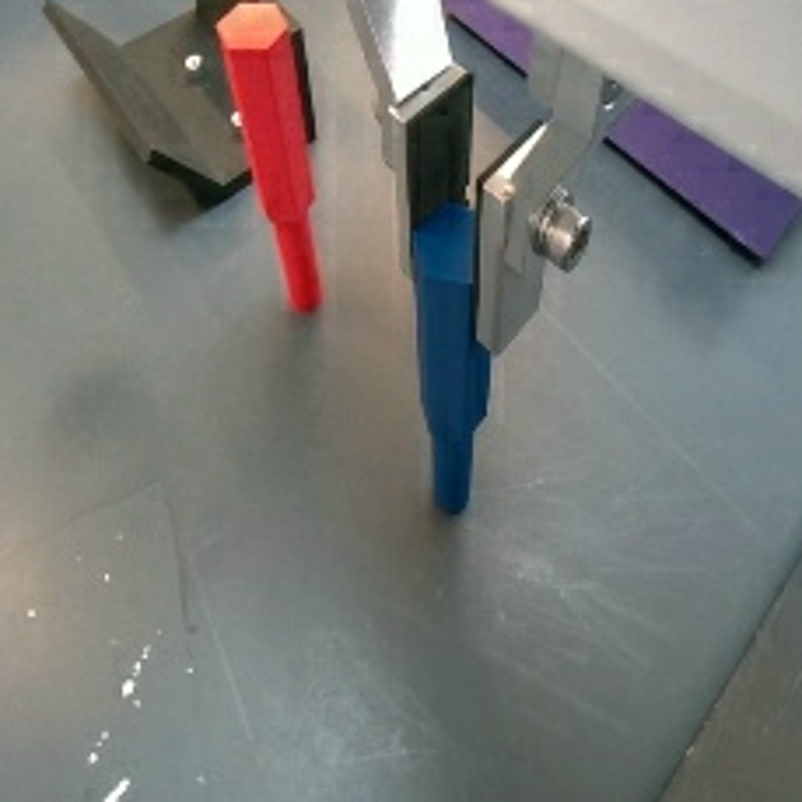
> If pixel size alone were used to judge real size, would that method underestimate or overestimate the purple slab located at [726, 190] relative to the red peg located at [257, 47]?
Underestimate.
> Which direction, right or left, in the image should the red peg located at [257, 47] be carried to place it onto the purple slab located at [726, 190]?
Right.
> Sweeping a vertical line from the image's left edge toward its right, would it reach the purple slab located at [726, 190] before the red peg located at [257, 47]?
No.
